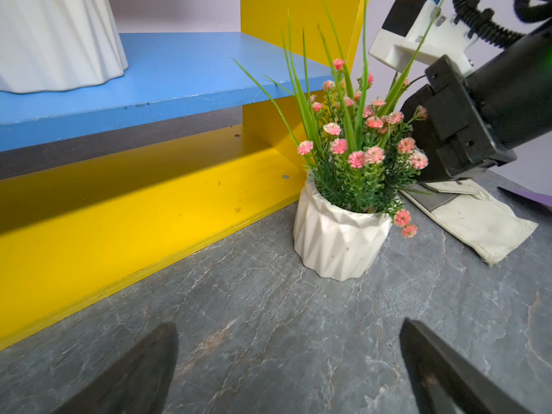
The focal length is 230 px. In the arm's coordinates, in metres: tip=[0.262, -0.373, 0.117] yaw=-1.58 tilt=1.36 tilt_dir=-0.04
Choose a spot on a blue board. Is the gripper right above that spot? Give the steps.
Blue board: pixel (184, 78)
Going straight down, the gripper lands at: (269, 406)
Gap right in the image ≈ -0.080 m
Gap up in the image ≈ 0.150 m
Image right, in the arm's axes = (cos(yaw), sin(yaw)) = (cos(-1.58), sin(-1.58)) = (-0.009, -1.000)
Image up, in the arm's axes = (-sin(yaw), cos(yaw)) = (1.000, -0.009)
Move = gap right × image right + gap up × image up = -0.080 × (-0.009, -1.000) + 0.150 × (1.000, -0.009) = (0.151, 0.079) m
Goal = tip + move = (0.262, -0.373) + (0.151, 0.079) = (0.413, -0.294) m
Length of the move = √(0.151² + 0.079²) = 0.170 m
Lined up (within 0.02 m)? 0.170 ≥ 0.02, so no
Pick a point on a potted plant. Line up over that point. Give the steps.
Potted plant: pixel (359, 151)
Going straight down, the gripper lands at: (269, 406)
Gap right in the image ≈ 0.045 m
Gap up in the image ≈ 0.093 m
Image right, in the arm's axes = (cos(yaw), sin(yaw)) = (cos(-1.58), sin(-1.58)) = (-0.009, -1.000)
Image up, in the arm's axes = (-sin(yaw), cos(yaw)) = (1.000, -0.009)
Move = gap right × image right + gap up × image up = 0.045 × (-0.009, -1.000) + 0.093 × (1.000, -0.009) = (0.093, -0.046) m
Goal = tip + move = (0.262, -0.373) + (0.093, -0.046) = (0.355, -0.419) m
Length of the move = √(0.093² + (-0.046)²) = 0.104 m
Lined up before the move (within 0.02 m)? 0.104 ≥ 0.02, so no
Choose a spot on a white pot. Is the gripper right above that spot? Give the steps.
White pot: pixel (338, 237)
Going straight down, the gripper lands at: (269, 406)
Gap right in the image ≈ 0.051 m
Gap up in the image ≈ 0.094 m
Image right, in the arm's axes = (cos(yaw), sin(yaw)) = (cos(-1.58), sin(-1.58)) = (-0.009, -1.000)
Image up, in the arm's axes = (-sin(yaw), cos(yaw)) = (1.000, -0.009)
Move = gap right × image right + gap up × image up = 0.051 × (-0.009, -1.000) + 0.094 × (1.000, -0.009) = (0.094, -0.052) m
Goal = tip + move = (0.262, -0.373) + (0.094, -0.052) = (0.356, -0.425) m
Length of the move = √(0.094² + (-0.052)²) = 0.107 m
Lined up (within 0.02 m)? 0.107 ≥ 0.02, so no
